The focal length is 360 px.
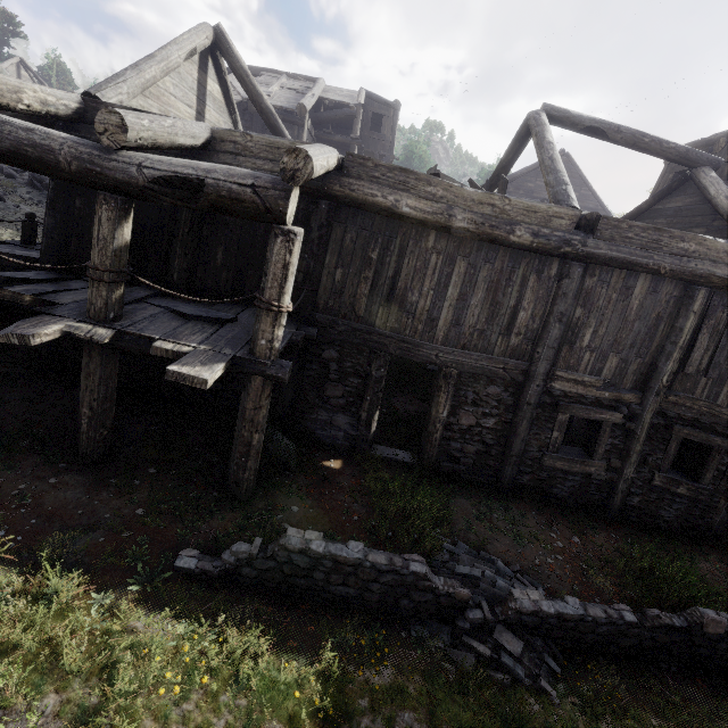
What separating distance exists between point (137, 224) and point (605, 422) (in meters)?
10.0

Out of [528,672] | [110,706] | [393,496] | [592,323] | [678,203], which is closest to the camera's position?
[110,706]

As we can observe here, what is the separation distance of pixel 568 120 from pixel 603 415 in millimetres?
8211

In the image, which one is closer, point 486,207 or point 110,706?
point 110,706

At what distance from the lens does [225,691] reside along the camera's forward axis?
3.41 meters

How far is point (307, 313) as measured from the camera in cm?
707

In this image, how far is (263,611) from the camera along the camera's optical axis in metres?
4.26

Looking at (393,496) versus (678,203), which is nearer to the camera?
(393,496)

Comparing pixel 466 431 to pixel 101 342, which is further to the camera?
pixel 466 431

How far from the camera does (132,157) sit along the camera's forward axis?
4.46m

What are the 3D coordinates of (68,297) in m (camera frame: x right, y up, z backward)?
(-4.56, 1.03, -5.63)

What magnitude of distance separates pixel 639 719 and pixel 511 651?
149 cm

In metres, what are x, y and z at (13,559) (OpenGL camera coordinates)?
(-3.77, -2.10, -3.91)

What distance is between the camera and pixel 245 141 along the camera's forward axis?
6355 millimetres

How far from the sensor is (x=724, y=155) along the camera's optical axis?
40.1 feet

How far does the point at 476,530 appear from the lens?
21.6 ft

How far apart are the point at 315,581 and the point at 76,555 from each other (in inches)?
111

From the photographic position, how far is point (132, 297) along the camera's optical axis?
615 cm

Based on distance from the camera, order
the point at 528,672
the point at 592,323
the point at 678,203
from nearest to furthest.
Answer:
the point at 528,672 < the point at 592,323 < the point at 678,203

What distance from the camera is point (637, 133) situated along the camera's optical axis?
9914mm

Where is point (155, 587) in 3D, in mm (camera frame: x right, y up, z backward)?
(-2374, -2543, -4141)

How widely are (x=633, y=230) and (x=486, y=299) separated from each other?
279 cm

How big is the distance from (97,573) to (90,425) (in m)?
2.20
